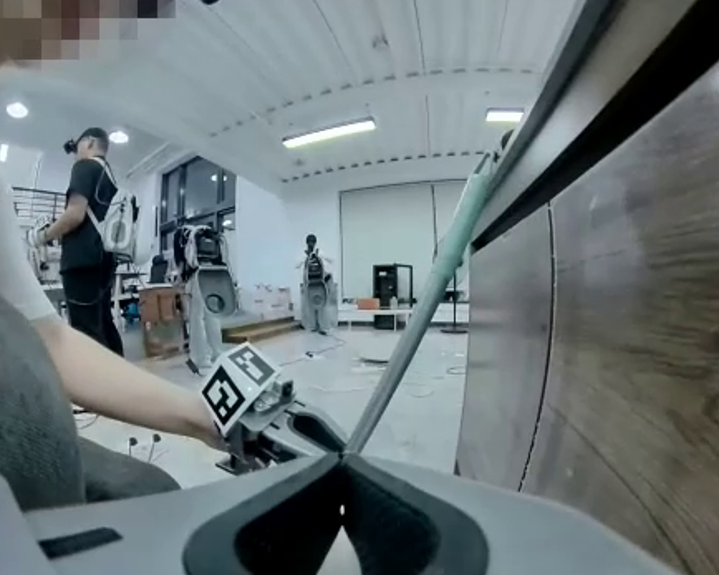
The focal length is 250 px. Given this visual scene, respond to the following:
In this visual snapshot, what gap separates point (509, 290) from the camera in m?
0.353

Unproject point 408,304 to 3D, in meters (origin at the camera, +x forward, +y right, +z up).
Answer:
(4.451, 0.875, -0.283)

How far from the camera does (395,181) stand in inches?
180.90

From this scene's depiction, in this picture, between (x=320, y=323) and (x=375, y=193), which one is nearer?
(x=320, y=323)

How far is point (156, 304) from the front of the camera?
2111mm

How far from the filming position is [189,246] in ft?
5.876

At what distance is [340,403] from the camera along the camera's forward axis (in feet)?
4.082

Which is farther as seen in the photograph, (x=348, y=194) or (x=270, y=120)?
(x=348, y=194)

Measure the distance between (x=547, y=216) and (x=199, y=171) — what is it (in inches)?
334.95

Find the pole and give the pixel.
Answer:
(426, 314)

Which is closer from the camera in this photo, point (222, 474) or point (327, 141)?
point (222, 474)

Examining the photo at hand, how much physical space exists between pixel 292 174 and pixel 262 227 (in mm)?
1308

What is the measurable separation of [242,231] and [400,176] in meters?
3.571

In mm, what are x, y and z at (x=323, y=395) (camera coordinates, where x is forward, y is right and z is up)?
(1355, -205, -625)

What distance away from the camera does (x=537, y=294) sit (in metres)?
0.262

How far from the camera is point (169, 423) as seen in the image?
0.742 ft

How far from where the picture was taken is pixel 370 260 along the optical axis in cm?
483.5

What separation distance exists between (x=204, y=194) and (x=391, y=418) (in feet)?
25.040
